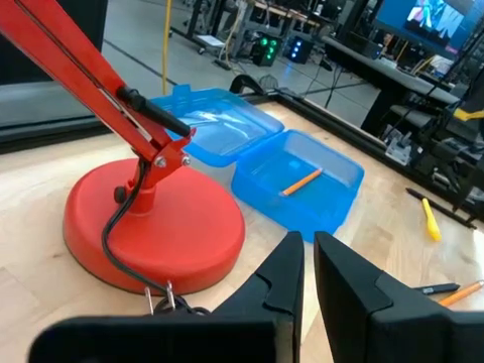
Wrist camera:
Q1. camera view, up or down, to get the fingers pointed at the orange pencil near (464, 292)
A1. down

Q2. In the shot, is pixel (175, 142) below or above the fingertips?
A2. above

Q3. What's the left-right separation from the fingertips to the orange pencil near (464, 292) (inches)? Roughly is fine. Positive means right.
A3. 9

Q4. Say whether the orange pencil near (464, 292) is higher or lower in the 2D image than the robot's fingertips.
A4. lower

